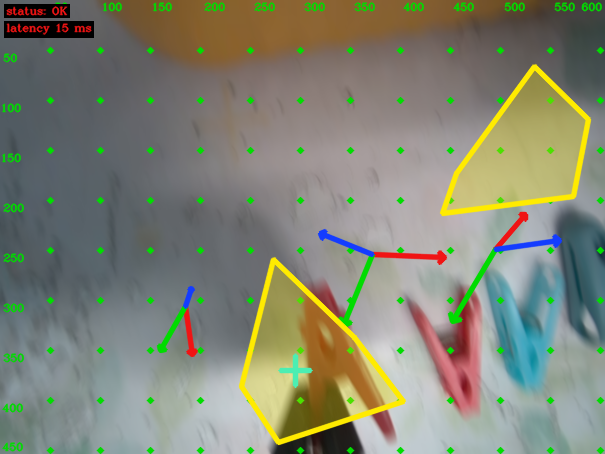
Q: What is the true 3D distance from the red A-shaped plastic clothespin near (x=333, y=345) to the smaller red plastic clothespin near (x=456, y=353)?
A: 7.7 cm
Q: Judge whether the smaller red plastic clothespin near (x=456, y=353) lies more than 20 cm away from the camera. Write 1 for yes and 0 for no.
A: 0
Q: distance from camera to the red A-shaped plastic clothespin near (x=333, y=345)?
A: 8.5 cm
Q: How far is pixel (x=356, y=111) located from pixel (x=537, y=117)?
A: 8.6 cm
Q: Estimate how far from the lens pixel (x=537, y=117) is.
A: 11.6 cm
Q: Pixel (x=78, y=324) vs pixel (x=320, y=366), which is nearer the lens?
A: pixel (x=320, y=366)
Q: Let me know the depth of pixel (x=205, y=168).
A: 12.0 cm
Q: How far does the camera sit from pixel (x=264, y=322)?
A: 12.6 cm
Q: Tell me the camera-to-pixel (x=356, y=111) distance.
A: 11.7 cm
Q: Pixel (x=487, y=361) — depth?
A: 12.7 cm
